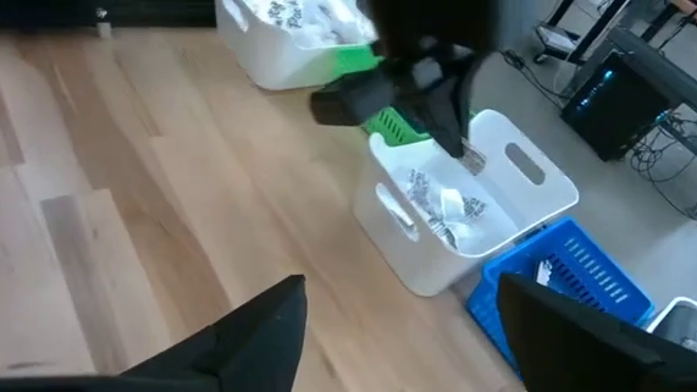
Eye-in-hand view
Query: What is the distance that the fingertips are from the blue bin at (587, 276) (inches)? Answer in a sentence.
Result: Measured from the fingertips, the blue bin at (587, 276) is 14.0 in away.
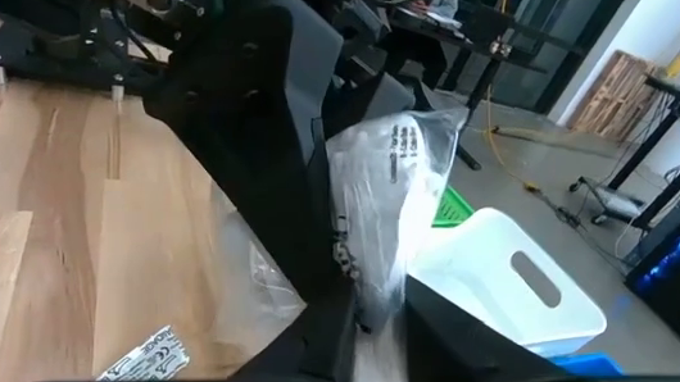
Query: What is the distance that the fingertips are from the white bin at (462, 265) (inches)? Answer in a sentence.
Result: Measured from the fingertips, the white bin at (462, 265) is 12.2 in away.
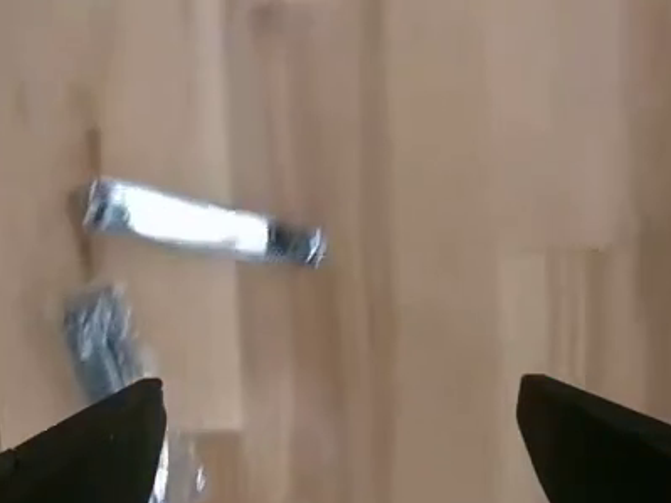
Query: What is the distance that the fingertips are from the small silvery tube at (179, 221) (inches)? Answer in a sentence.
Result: Measured from the fingertips, the small silvery tube at (179, 221) is 4.0 in away.
